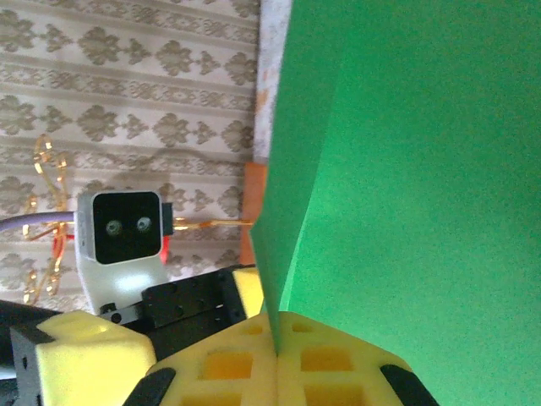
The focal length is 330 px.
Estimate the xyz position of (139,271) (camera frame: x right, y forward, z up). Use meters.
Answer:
(-0.084, 0.207, -0.043)

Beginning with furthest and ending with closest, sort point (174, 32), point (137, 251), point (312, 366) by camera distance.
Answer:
point (174, 32) → point (137, 251) → point (312, 366)

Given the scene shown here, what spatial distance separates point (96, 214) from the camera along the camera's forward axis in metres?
0.184

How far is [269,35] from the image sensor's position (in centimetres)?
58.3

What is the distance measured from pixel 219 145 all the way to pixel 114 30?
29.0 centimetres

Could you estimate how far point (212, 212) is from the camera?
71.8 centimetres

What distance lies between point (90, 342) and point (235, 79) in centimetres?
66.9

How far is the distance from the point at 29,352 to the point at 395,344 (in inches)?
5.77

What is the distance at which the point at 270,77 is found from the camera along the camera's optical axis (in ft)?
1.877

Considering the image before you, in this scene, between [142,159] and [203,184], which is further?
[203,184]

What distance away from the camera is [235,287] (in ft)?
0.725

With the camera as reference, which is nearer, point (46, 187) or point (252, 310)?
point (252, 310)

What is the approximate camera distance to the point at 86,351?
106 millimetres

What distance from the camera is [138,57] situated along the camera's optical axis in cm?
63.6

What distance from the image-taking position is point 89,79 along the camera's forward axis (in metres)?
0.612

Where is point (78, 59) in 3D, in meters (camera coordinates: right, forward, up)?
(-0.360, 0.603, 0.264)

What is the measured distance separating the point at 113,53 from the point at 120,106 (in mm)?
99

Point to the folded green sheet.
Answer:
(406, 169)
